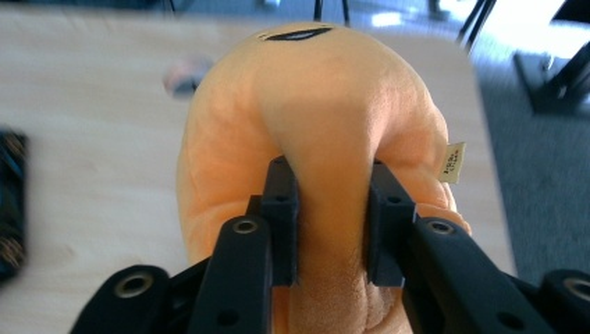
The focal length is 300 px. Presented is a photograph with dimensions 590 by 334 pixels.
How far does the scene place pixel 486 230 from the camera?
19.2 centimetres

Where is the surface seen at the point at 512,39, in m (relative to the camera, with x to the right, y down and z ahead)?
(0.856, -0.498, 1.178)

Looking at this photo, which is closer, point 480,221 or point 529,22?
point 480,221

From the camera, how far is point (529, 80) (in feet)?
3.503

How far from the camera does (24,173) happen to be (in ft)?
0.749

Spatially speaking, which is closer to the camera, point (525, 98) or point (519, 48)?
point (525, 98)

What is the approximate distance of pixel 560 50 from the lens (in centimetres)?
113.5

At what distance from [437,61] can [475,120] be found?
0.069 meters

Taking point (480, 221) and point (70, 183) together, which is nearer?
point (480, 221)

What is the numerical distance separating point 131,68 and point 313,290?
11.25 inches

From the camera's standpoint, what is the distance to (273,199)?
0.075m

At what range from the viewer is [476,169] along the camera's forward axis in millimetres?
214

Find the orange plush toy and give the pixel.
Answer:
(327,105)

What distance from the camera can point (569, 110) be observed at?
99.5 cm

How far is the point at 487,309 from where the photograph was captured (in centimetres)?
4.9

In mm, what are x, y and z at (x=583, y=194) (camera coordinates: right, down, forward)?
(815, 78, 847)

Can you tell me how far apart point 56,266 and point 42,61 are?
218 millimetres

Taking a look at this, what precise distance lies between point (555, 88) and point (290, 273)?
4.454 feet
